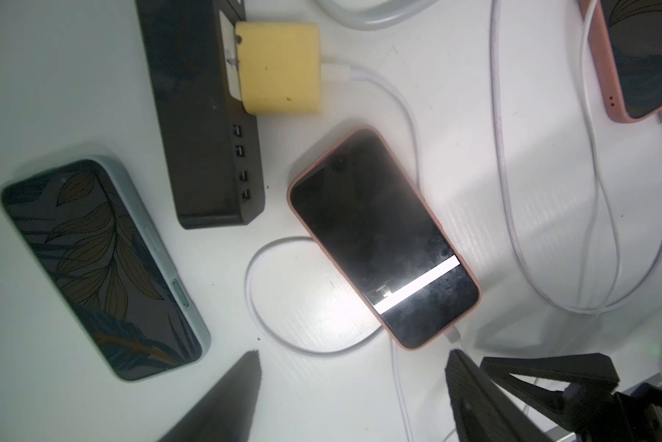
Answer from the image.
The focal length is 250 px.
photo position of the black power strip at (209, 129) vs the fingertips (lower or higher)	higher
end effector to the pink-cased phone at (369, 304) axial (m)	0.07
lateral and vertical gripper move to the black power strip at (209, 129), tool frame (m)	left by 0.07, then up by 0.07
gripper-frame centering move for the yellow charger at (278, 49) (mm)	left by 38, then up by 103
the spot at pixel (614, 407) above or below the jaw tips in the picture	below
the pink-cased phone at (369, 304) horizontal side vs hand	right
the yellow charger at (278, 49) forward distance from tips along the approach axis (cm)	9
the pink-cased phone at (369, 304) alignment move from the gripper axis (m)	right by 0.01, then down by 0.05
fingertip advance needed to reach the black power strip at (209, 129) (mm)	56
